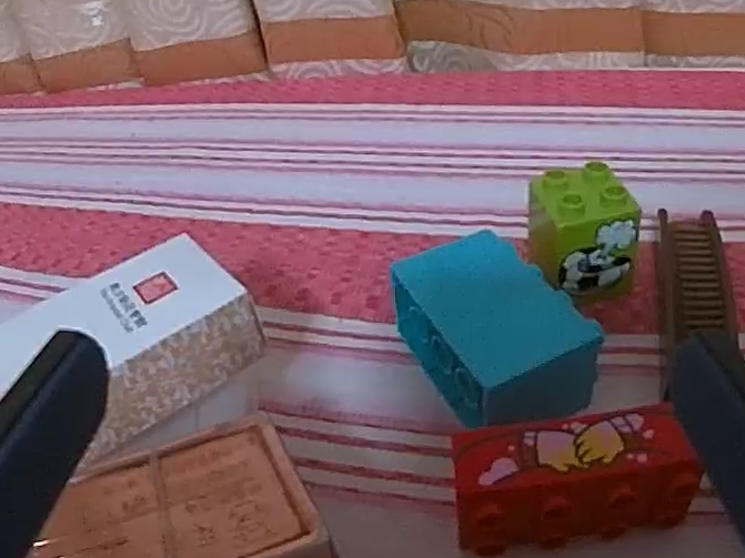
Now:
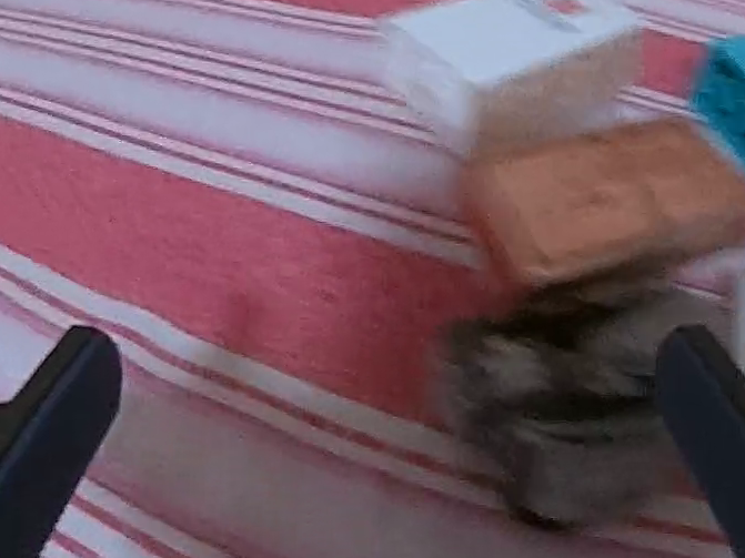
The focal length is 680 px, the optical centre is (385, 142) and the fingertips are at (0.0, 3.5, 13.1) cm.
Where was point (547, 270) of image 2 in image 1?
out of view
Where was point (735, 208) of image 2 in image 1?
[279, 543]
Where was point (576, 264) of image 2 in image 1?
out of view
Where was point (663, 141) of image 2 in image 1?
[222, 460]
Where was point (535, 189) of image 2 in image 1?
[54, 536]
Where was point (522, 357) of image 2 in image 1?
out of view
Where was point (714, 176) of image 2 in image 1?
[266, 503]
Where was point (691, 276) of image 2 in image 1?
out of view
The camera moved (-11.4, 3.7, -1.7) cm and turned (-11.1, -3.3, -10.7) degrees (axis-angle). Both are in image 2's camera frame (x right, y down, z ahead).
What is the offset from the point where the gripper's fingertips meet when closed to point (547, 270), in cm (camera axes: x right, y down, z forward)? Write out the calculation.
Match in image 1: out of view, so can't triangulate
Estimated depth ≈ 13.7 cm
Right of the camera ≈ 3.4 cm
Down from the camera ≈ 2.7 cm
Offset = (right, down, depth) - fingertips = (3.4, 2.7, 13.7) - (0.0, 3.5, 13.1) = (3.4, -0.8, 0.6) cm
Between the fingers? maybe
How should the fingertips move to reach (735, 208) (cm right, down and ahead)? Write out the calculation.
Match in image 1: (279, 543)
Lens distortion: too large to triangulate
Estimated depth ≈ 15.3 cm
Right of the camera ≈ 8.7 cm
Down from the camera ≈ 1.6 cm
Offset = (right, down, depth) - fingertips = (8.7, 1.6, 15.3) - (0.0, 3.5, 13.1) = (8.7, -1.9, 2.2) cm
Between the fingers? no
